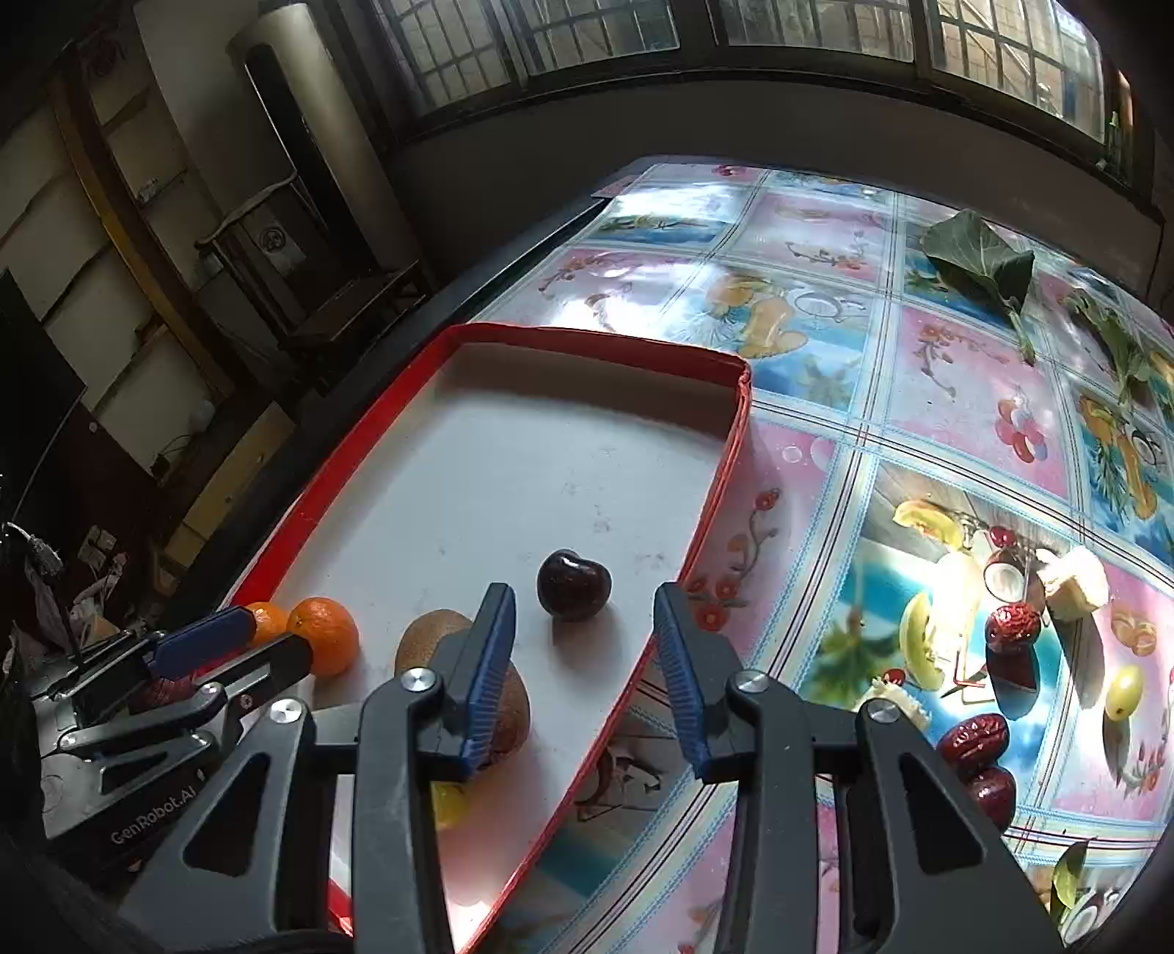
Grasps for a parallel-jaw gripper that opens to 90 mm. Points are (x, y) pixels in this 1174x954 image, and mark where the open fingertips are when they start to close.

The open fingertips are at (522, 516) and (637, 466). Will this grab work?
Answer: No

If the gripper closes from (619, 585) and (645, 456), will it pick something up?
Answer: No

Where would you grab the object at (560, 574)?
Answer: [[528, 629], [632, 561]]

